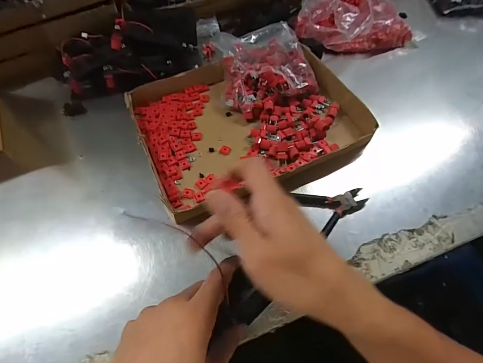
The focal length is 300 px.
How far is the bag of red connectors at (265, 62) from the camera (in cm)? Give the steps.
Edge pixels: (225, 102), (315, 75)
Real size: about 14.8 cm
Apparent size = sqrt((315 - 225)^2 + (102 - 75)^2) = 94 px
Depth = focal length * real size / apparent size = 300 * 14.8 / 94 = 47.2 cm
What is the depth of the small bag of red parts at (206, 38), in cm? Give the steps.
Edge pixels: (207, 18), (210, 62)
Real size: about 8.4 cm
Apparent size = sqrt((210 - 207)^2 + (62 - 18)^2) = 44 px
Depth = focal length * real size / apparent size = 300 * 8.4 / 44 = 57.3 cm
